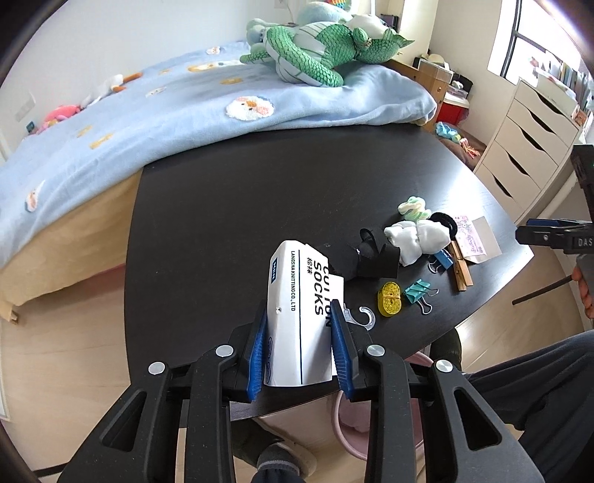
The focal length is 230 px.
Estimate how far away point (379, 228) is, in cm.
24.9
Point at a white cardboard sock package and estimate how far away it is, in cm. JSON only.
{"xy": [301, 315], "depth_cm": 9.7}
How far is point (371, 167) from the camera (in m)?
0.31
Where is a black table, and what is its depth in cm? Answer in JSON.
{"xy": [229, 208], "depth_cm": 25.7}
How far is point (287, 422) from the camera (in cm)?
43.6
